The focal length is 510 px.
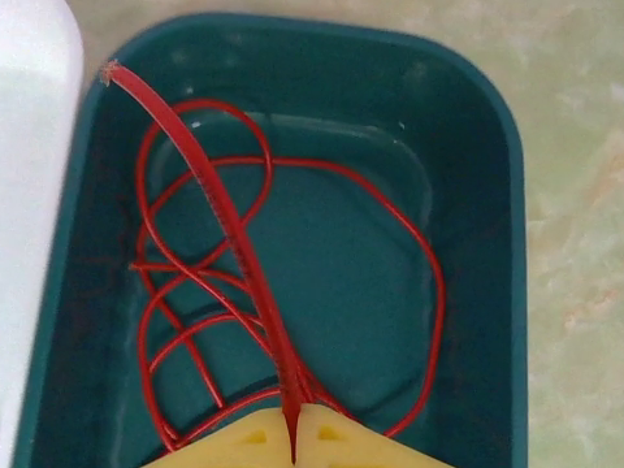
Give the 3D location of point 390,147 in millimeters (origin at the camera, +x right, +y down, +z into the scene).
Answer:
(38, -42, 250)

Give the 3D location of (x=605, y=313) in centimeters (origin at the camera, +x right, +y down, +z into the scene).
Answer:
(14.2, 3.9, 25.3)

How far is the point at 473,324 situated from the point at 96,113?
16.5cm

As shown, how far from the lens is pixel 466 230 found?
21.7 centimetres

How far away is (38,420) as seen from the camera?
0.157 metres

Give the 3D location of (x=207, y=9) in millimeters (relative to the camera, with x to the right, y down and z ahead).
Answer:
(-55, -119, 264)

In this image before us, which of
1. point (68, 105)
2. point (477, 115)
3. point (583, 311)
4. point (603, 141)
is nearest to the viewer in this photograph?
point (68, 105)

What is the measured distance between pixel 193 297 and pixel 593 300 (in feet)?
0.634

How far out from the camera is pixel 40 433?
0.158 m

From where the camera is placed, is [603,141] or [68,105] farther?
[603,141]

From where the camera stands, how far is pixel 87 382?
19.1 centimetres

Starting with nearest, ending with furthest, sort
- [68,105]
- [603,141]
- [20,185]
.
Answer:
[68,105], [20,185], [603,141]

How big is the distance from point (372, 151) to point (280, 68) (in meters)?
0.063

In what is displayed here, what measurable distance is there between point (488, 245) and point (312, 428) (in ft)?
0.457

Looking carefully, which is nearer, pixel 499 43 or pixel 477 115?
pixel 477 115

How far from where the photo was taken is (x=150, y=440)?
213mm

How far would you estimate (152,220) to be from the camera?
231 millimetres

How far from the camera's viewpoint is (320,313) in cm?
23.4

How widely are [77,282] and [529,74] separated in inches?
9.70

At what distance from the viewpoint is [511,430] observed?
6.75 inches

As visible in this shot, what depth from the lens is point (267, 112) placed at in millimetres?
244

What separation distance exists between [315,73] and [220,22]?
1.82 inches

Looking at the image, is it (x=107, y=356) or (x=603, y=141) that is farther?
(x=603, y=141)
